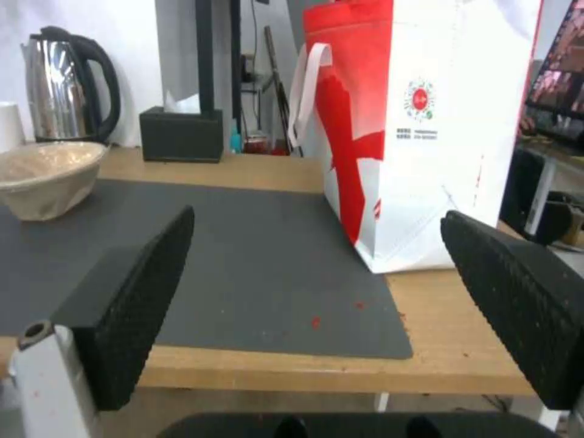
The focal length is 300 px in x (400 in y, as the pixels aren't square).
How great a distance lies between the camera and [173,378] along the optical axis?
0.294 meters

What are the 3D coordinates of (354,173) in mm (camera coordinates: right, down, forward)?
(92, -47, 433)

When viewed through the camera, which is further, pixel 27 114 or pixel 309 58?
pixel 27 114

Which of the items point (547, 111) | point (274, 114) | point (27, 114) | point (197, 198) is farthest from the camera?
point (274, 114)

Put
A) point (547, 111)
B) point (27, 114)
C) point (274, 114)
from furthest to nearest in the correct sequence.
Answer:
1. point (274, 114)
2. point (547, 111)
3. point (27, 114)

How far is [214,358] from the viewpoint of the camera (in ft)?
0.990

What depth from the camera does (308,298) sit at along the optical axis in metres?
0.385

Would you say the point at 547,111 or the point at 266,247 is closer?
the point at 266,247

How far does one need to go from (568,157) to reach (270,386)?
1696 mm

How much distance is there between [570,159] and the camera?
4.325 feet

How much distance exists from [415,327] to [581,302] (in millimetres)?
305

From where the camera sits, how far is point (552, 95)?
1.447 m

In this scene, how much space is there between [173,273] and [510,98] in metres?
0.460

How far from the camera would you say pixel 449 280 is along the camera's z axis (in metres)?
0.436

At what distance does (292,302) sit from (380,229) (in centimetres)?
15.0

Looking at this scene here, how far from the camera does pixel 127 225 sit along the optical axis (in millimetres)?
505

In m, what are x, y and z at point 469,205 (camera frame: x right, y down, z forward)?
(0.255, -0.012, 0.421)

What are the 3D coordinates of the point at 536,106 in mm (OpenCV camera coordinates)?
(1279, -430, 1525)

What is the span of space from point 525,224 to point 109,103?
1.986 meters

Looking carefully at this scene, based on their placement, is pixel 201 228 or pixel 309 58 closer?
pixel 309 58

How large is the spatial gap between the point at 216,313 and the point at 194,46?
869mm

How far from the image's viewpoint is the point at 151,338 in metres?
0.087

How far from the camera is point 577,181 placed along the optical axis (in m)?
1.461
